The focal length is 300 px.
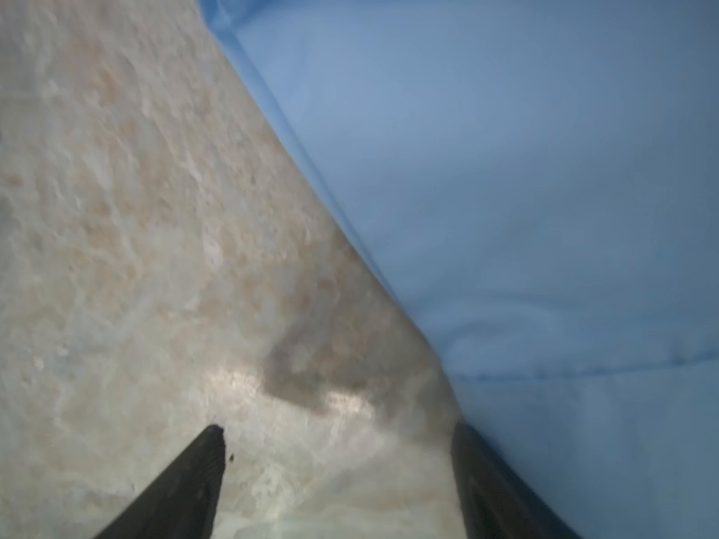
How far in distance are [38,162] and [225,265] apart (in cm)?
8.5

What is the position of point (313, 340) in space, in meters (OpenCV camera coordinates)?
(-0.017, 0.023, 0.104)

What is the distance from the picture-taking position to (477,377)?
0.10 metres

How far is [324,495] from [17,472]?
0.522ft

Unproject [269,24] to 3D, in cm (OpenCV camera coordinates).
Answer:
(-2.7, -6.9, 8.9)

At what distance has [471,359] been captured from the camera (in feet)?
0.32

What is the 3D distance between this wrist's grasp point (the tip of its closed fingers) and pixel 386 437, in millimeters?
21

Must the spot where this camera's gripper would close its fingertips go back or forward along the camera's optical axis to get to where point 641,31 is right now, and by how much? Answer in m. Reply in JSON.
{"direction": "back", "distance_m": 0.017}

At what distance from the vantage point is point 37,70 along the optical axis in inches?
4.00

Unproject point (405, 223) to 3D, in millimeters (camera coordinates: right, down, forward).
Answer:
(13, -13, 93)

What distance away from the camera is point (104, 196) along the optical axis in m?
0.11

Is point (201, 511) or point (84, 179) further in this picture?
point (84, 179)

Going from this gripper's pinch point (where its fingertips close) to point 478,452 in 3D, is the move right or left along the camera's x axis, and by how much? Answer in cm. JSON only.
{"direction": "right", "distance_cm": 3.9}

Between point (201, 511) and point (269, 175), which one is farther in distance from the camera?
point (269, 175)

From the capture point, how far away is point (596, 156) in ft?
0.27

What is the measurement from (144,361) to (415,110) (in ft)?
0.43

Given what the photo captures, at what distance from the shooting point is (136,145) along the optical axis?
10.1 cm

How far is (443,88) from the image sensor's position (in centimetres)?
8.5

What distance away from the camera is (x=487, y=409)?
0.10m

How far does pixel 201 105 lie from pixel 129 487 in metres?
0.15

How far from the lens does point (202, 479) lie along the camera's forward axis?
2.85 inches

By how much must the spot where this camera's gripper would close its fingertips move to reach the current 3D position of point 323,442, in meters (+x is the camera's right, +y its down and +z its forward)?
(-0.006, 0.009, 0.016)

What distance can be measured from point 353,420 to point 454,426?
1.34 inches
